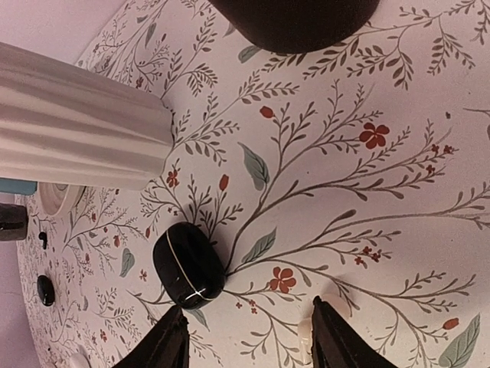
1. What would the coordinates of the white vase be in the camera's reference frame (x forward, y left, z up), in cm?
(12.4, 9.5, 3.1)
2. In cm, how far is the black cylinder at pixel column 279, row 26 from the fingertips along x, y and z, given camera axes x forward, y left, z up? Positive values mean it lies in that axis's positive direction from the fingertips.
(2.1, -1.6, 13.0)
